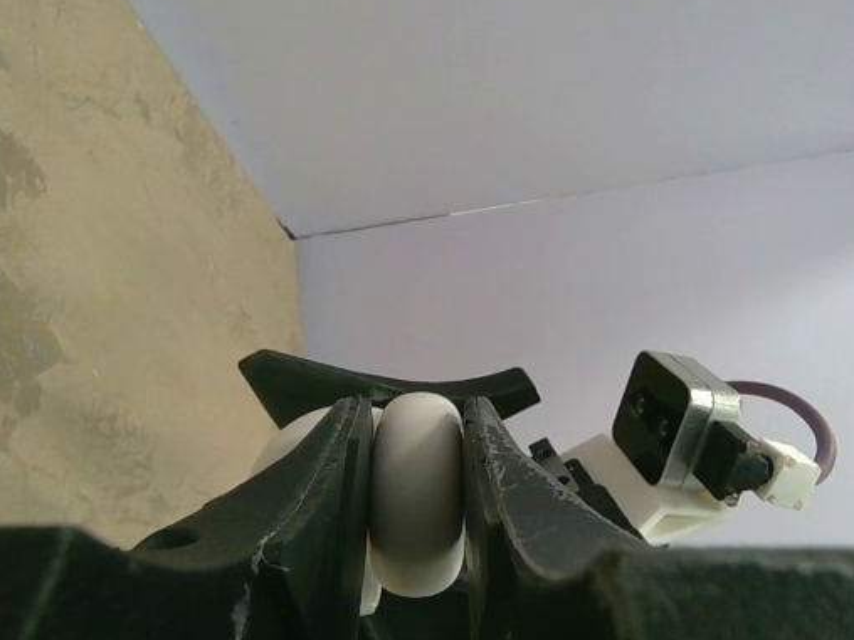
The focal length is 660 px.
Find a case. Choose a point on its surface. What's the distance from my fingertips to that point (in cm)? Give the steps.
Where the fingertips would meet: at (414, 411), depth ≈ 14.8 cm
Case: at (414, 498), depth ≈ 13.5 cm
Ahead = object depth − fingertip depth = 13.5 − 14.8 = -1.3 cm
Right of the fingertips ≈ 0.1 cm
Down from the fingertips ≈ 1.6 cm
Total distance = √(ahead² + right² + down²) = √((-1.3)² + 0.1² + 1.6²) = 2.1 cm
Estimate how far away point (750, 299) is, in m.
0.841
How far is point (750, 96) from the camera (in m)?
0.742
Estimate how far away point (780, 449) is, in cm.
22.3
